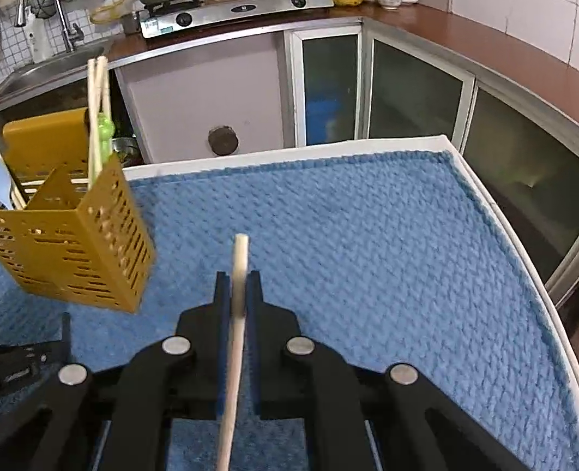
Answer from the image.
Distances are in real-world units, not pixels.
The distance from the point at <266, 376> to the point at <188, 197> is 34.9 cm.
Seen from the camera, the point at <188, 197> lies at a depth of 38.8 cm.
Compared with the point at <266, 376>, the point at <61, 242> is farther from the lens by 14.6 cm.
Measured in 3D, the distance from the point at <61, 242> to the point at <185, 379> is 21.2 cm.
The camera sees the point at <77, 132> at a depth of 22.5 cm.
The actual distance between the point at <230, 113> and the point at <475, 80> is close to 86.9 cm.
